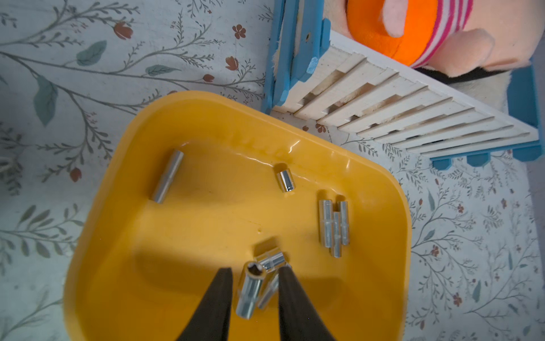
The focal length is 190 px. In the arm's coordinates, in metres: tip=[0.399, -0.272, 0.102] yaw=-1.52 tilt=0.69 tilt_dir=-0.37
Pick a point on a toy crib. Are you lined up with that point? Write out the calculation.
Toy crib: at (406, 110)
Where the gripper would land, going straight down: (229, 241)
Offset right in the image ~ 0.152 m
Offset up in the image ~ 0.111 m
Image right, in the arm's axes = (cos(yaw), sin(yaw)) = (cos(-1.52), sin(-1.52)) = (0.051, -0.999)
Image up, in the arm's axes = (-sin(yaw), cos(yaw)) = (0.999, 0.051)
Move = offset right * image right + offset up * image up = 0.152 * (0.051, -0.999) + 0.111 * (0.999, 0.051) = (0.119, -0.146) m
Goal = tip + move = (0.399, -0.272) + (0.119, -0.146) = (0.518, -0.418) m
Distance to move = sqrt(0.119**2 + (-0.146)**2) = 0.188 m
Lined up (within 0.02 m)? 0.188 >= 0.02, so no
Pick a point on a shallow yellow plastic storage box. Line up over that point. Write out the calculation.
Shallow yellow plastic storage box: at (152, 251)
Where the gripper would land, going straight down: (229, 241)
Offset right in the image ~ -0.064 m
Offset up in the image ~ -0.003 m
Image right, in the arm's axes = (cos(yaw), sin(yaw)) = (cos(-1.52), sin(-1.52)) = (0.051, -0.999)
Image up, in the arm's axes = (-sin(yaw), cos(yaw)) = (0.999, 0.051)
Move = offset right * image right + offset up * image up = -0.064 * (0.051, -0.999) + (-0.003) * (0.999, 0.051) = (-0.006, 0.064) m
Goal = tip + move = (0.399, -0.272) + (-0.006, 0.064) = (0.393, -0.208) m
Distance to move = sqrt((-0.006)**2 + 0.064**2) = 0.064 m
Lined up to begin with (within 0.02 m)? 0.064 >= 0.02, so no
